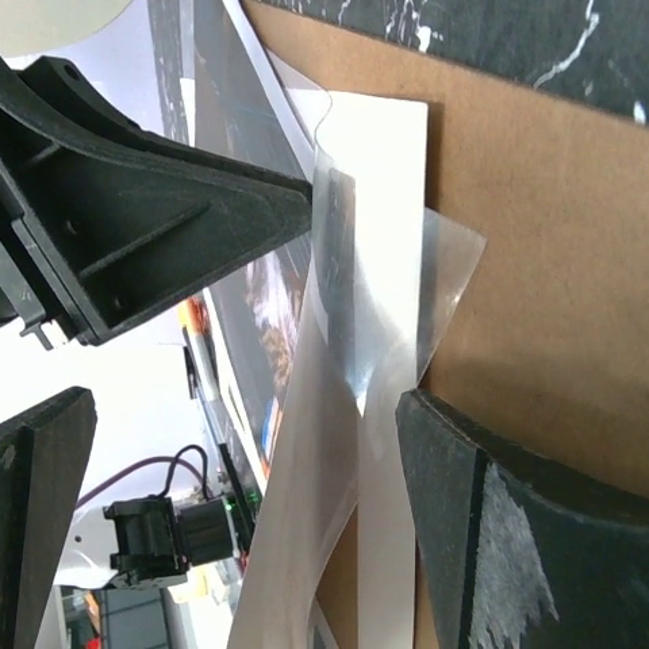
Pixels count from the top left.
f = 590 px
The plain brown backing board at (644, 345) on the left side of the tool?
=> No
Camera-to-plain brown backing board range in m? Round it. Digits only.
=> 0.09
